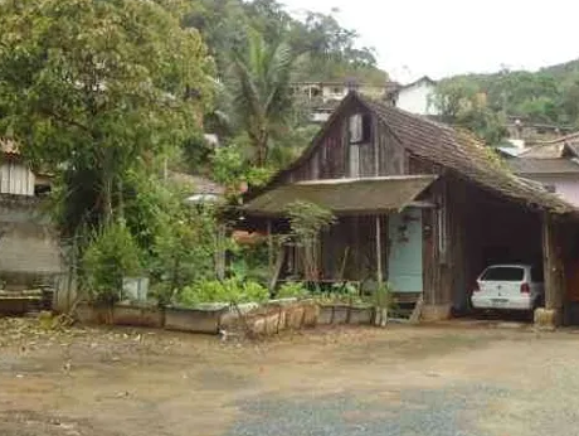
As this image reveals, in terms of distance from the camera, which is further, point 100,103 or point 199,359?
point 100,103

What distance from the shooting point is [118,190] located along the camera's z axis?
627 inches

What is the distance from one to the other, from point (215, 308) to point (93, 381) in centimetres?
426

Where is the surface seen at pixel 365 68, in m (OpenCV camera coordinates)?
(7.19, -14.07, 74.39)

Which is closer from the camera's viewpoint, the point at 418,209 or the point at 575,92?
the point at 418,209

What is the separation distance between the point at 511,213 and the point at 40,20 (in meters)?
13.2

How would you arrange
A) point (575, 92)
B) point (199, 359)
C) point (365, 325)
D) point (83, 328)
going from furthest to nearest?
point (575, 92)
point (365, 325)
point (83, 328)
point (199, 359)

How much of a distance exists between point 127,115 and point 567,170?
29246mm

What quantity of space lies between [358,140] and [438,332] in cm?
665

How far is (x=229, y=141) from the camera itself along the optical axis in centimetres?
3541

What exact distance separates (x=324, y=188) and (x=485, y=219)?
14.9 feet

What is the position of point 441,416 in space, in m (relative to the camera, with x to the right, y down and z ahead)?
(1.40, 1.82, 7.35)

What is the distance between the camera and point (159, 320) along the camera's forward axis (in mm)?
14082

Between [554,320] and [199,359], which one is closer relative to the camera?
[199,359]

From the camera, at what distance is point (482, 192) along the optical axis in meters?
20.1

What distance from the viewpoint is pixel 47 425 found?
7.05 metres

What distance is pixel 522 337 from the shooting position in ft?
50.5

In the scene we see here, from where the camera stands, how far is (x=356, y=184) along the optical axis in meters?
20.5

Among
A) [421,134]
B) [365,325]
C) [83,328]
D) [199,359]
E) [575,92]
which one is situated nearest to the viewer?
[199,359]

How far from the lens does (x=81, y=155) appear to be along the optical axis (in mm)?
15380

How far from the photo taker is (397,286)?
19.8m

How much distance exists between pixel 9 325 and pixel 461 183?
447 inches

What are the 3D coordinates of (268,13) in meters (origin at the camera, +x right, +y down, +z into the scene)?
(-1.70, -16.97, 65.69)
